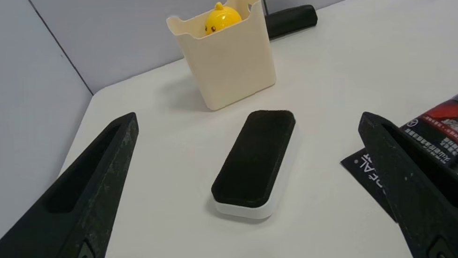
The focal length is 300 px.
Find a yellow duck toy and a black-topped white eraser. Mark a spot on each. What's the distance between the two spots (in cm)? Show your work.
Yellow duck toy: pixel (223, 16), depth ≈ 39.7 cm
Black-topped white eraser: pixel (251, 182), depth ≈ 27.4 cm
Offset across the image ≈ 19.6 cm
Depth offset = 39.7 − 27.4 = 12.3 cm
Total distance = √(offset across the image² + depth offset²) = √(19.6² + 12.3²) = 23.1 cm
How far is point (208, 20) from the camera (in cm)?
40.7
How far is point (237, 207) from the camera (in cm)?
26.9
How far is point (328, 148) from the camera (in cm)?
31.9
